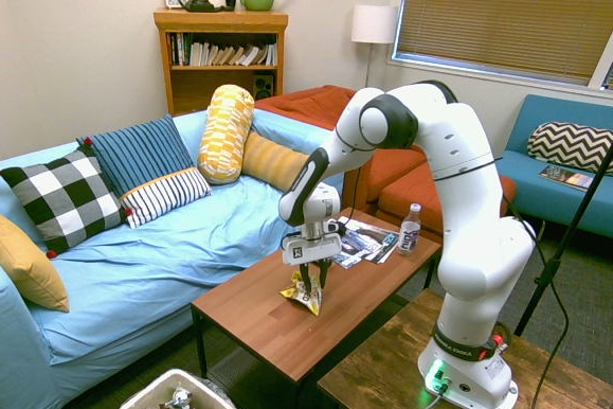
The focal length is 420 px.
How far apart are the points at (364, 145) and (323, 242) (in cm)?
41.2
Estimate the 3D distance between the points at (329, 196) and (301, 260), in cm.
22.0
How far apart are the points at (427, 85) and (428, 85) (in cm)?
0.3
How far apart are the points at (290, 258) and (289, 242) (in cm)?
4.7
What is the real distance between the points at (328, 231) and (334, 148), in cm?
34.6
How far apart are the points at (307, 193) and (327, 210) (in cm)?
11.4
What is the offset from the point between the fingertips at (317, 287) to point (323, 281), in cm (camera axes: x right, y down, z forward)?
2.1, -2.0, 0.5
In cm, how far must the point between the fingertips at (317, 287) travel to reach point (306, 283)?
4.4
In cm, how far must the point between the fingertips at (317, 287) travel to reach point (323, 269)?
6.1
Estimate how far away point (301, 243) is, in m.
1.255
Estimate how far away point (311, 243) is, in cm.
127.6
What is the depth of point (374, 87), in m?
0.902
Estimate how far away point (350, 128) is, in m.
0.927
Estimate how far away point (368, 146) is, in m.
0.944
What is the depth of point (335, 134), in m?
0.979
